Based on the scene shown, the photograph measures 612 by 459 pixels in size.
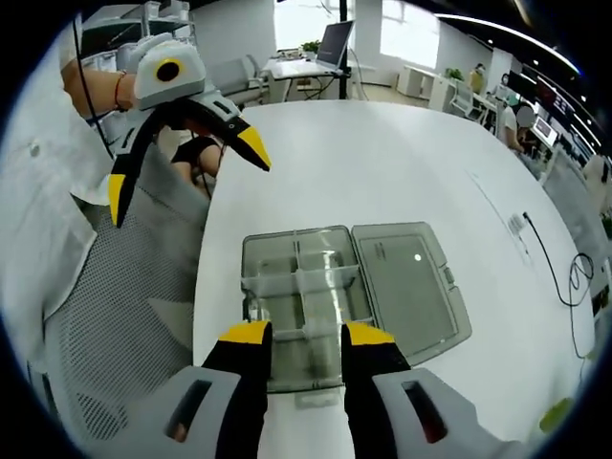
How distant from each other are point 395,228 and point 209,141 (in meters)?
1.141

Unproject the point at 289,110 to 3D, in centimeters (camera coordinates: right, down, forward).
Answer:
(-5.8, -40.2, 57.1)

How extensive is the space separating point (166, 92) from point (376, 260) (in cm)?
29.1

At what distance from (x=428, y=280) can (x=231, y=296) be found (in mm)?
235

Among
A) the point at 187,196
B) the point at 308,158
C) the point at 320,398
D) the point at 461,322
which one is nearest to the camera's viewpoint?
the point at 320,398

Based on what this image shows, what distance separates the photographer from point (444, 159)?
400 mm

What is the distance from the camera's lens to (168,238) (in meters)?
0.240

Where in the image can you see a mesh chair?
(124, 316)

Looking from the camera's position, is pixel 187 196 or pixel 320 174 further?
pixel 320 174

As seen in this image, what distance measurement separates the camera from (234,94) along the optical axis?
207.7cm

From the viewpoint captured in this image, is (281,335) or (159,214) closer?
(281,335)

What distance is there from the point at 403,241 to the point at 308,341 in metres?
0.163

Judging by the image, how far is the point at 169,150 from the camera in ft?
2.910

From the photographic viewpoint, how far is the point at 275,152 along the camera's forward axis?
1.327 feet

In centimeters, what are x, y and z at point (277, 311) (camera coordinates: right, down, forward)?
(-3.2, 8.6, 21.1)

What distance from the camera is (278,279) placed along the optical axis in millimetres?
190

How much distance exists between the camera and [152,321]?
0.559 feet

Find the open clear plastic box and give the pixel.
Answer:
(304,287)

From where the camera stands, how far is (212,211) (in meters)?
0.307
